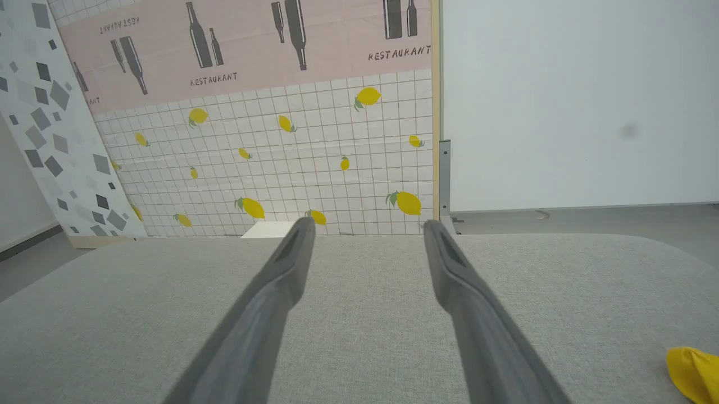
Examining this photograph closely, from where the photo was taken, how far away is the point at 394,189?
3.138 ft

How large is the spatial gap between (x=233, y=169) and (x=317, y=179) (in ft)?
1.069

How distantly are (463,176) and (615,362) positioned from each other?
3.003 feet

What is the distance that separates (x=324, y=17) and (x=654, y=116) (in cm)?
113.4

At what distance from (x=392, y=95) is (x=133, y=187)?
1.139 m

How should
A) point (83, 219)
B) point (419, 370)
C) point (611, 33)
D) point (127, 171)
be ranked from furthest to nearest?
point (83, 219)
point (127, 171)
point (611, 33)
point (419, 370)

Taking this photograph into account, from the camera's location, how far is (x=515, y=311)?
27.9cm

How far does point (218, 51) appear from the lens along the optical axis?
862 mm

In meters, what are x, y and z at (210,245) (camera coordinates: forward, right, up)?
(0.509, -0.275, -0.083)

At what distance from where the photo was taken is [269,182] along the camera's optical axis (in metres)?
1.031

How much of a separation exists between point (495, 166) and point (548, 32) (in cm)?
45.6

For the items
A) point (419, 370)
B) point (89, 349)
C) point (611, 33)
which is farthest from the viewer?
point (611, 33)

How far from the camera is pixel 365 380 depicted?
23.1cm

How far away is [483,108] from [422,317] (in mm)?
900

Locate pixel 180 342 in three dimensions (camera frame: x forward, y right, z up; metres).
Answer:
(0.289, -0.191, -0.152)

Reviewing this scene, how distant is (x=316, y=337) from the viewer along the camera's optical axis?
27.7cm

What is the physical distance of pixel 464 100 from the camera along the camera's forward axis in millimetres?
971

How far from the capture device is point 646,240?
39.7 cm

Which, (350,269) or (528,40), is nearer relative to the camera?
(350,269)

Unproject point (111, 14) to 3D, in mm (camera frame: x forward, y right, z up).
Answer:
(861, -816, 614)

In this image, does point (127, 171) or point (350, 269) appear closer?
point (350, 269)

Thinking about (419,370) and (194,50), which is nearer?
(419,370)

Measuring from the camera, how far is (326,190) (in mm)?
1004
